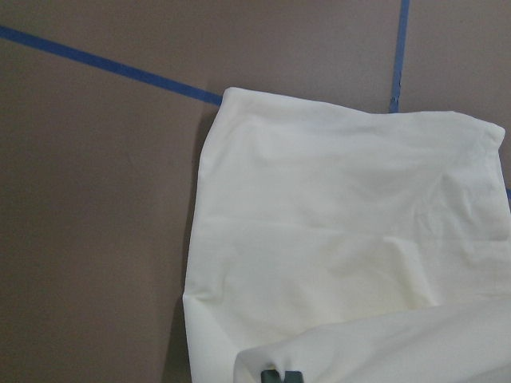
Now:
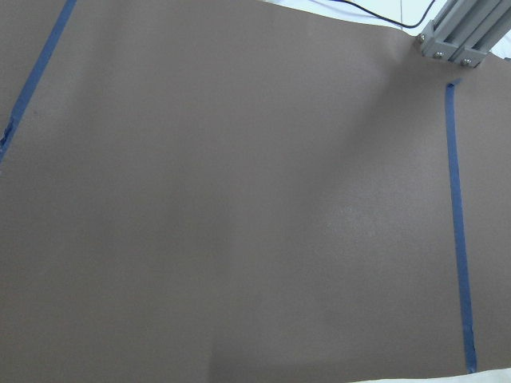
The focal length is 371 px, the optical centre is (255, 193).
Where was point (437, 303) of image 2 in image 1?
[376, 49]
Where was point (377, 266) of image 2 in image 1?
[334, 15]
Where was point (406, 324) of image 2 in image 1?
[350, 57]
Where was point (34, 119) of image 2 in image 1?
out of view
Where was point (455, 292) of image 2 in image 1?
[392, 45]
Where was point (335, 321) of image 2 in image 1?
[296, 44]
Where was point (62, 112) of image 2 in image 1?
out of view
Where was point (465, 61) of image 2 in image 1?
out of view
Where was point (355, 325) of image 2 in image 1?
[311, 49]
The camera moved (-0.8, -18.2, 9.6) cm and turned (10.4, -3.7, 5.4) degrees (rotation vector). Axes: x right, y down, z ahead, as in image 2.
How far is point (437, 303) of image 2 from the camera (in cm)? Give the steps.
Same point in image 1: (376, 49)
Lens distortion: small
With the camera's turn undone = (376, 49) rotated by (-10.4, 3.7, -5.4) degrees = (385, 109)
Disparity in y = 109 - 303 = -194 px
Pixels from centre = 109 - 193 = -84 px
Depth = (focal length * move down - pixels from centre * move ahead) / disparity = (371 * (-18.2) - (-84) * 9.6) / (-194) = (-6752.2 - (-806.4)) / (-194) = -5945.8 / (-194) = 30.6 cm
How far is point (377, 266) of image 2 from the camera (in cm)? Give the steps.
Same point in image 1: (334, 15)
Lens distortion: small
With the camera's turn undone = (334, 15) rotated by (-10.4, 3.7, -5.4) degrees = (340, 83)
Disparity in y = 83 - 266 = -183 px
Pixels from centre = 83 - 193 = -110 px
Depth = (focal length * move down - pixels from centre * move ahead) / disparity = (371 * (-18.2) - (-110) * 9.6) / (-183) = (-6752.2 - (-1056)) / (-183) = -5696.2 / (-183) = 31.1 cm
